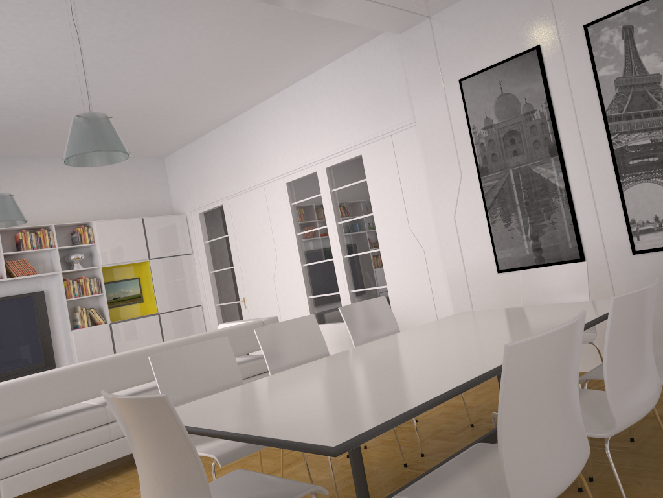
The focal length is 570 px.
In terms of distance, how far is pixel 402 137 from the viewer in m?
5.94

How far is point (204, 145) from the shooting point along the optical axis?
28.3 ft

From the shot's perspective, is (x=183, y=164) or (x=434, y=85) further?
(x=183, y=164)

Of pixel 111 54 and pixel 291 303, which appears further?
pixel 291 303

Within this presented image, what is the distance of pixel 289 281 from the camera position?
7493mm

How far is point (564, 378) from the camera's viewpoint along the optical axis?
164 cm

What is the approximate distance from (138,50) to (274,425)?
445 cm

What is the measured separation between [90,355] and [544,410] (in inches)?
293

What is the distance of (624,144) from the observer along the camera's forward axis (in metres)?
4.24

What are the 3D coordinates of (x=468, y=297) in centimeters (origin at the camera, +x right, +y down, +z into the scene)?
(128, 57, 536)

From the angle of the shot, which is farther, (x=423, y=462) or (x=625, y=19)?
(x=625, y=19)

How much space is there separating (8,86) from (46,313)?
338 cm

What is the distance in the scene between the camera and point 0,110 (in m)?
6.14

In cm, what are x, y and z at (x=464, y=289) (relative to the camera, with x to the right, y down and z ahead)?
(125, 49, 538)

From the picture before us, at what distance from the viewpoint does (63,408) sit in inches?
171

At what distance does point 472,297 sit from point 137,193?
591cm

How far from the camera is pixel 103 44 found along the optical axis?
5060 millimetres

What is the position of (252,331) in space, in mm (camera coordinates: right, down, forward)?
(-708, 844, 5125)

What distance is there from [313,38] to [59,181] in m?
4.68

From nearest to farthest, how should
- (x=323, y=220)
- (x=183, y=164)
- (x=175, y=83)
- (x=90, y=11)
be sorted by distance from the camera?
(x=90, y=11)
(x=175, y=83)
(x=323, y=220)
(x=183, y=164)

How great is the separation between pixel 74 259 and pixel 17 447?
4584mm

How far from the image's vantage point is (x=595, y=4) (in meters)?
4.31

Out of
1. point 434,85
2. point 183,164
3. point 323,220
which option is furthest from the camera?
point 183,164
